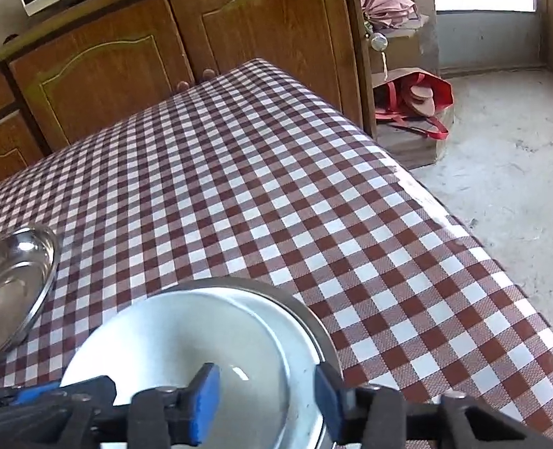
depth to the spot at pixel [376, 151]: 0.418 metres
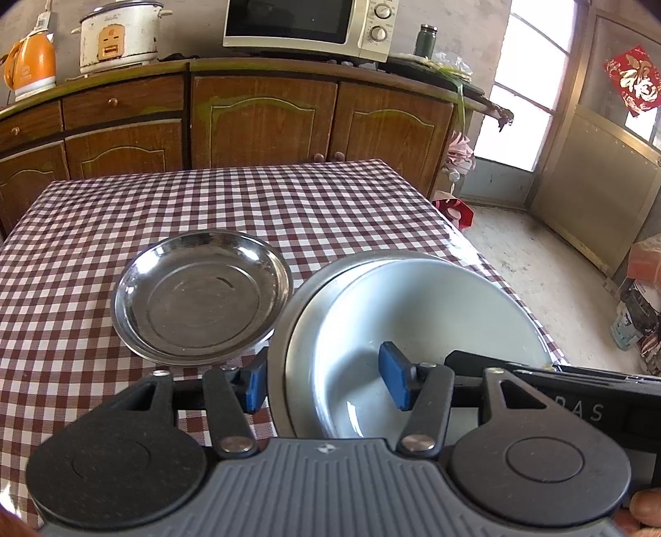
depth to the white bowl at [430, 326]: 0.165 metres
